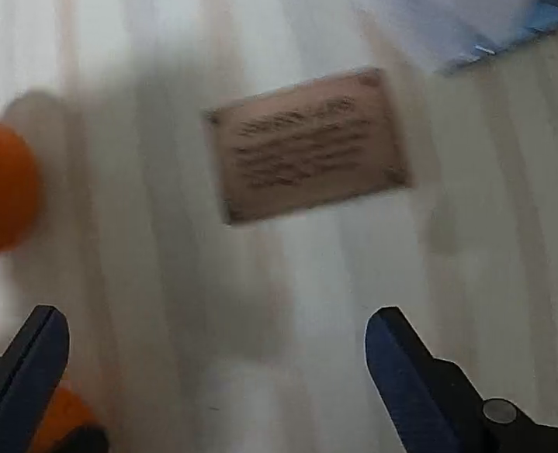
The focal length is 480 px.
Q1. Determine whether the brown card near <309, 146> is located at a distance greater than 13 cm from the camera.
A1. Yep

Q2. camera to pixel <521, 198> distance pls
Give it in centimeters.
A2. 16.7 cm

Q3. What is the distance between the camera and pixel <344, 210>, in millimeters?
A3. 179 mm

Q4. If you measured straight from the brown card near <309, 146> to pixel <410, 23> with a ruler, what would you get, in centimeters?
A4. 6.2 cm

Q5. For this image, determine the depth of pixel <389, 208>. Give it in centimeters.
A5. 17.6 cm

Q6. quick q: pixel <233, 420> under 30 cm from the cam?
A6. Yep

